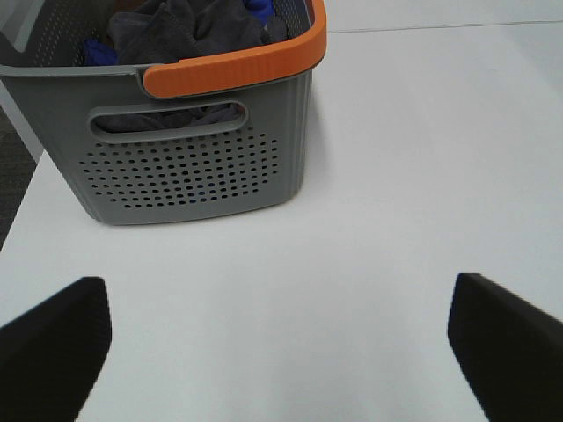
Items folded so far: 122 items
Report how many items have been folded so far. 122 items
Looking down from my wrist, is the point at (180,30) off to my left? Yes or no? Yes.
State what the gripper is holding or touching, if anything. nothing
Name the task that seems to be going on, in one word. laundry
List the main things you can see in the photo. laundry basket, crumpled fabric, white table, gripper fingers
